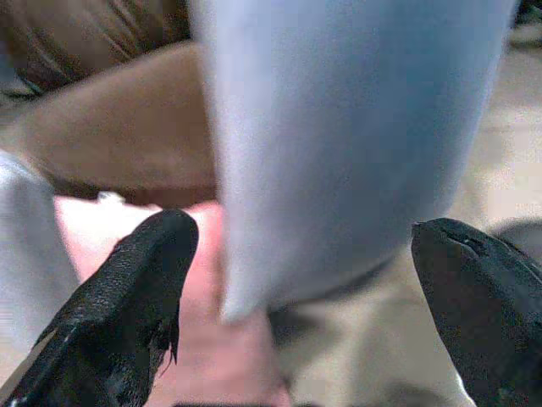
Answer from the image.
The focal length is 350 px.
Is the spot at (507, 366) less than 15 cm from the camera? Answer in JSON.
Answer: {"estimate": true}
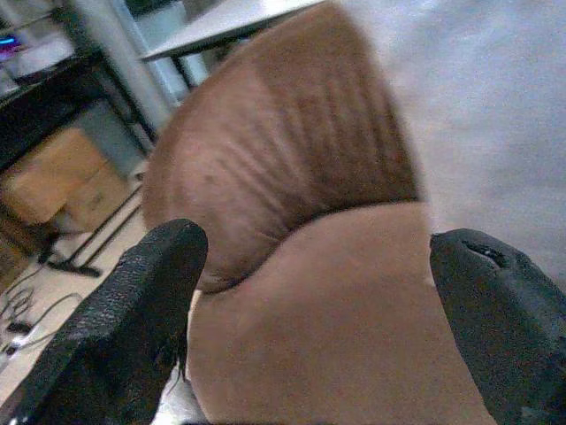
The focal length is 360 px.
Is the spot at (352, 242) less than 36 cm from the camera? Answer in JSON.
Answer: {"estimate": false}
